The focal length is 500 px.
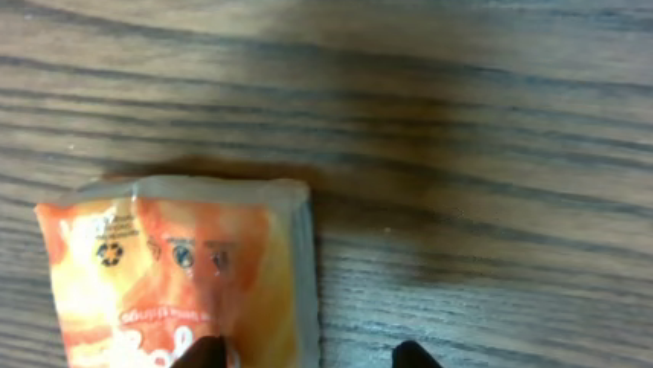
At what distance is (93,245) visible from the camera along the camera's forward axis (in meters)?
0.102

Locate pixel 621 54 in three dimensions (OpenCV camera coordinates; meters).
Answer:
(0.056, -0.025, 0.094)

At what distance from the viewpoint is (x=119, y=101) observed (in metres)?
0.112

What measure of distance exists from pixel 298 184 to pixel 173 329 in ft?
0.131

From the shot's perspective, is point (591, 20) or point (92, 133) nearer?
point (591, 20)

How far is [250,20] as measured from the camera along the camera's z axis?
4.05 inches

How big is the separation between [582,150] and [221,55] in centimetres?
7.7

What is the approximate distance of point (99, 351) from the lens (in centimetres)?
10.8

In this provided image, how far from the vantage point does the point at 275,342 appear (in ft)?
0.322

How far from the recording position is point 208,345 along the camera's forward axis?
0.283ft

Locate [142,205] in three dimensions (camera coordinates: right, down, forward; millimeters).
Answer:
(-37, 4, 99)

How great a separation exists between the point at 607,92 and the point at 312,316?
0.249 ft

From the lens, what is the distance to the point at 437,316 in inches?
4.49

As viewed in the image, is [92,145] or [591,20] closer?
[591,20]

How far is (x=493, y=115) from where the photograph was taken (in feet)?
0.331

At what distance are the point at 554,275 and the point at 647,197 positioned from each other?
2.4 centimetres

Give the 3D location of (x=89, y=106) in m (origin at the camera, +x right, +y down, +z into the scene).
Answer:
(-0.055, -0.018, 0.113)

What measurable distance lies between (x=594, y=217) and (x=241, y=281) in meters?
0.073

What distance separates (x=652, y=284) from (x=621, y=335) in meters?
0.013

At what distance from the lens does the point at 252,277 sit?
95 millimetres
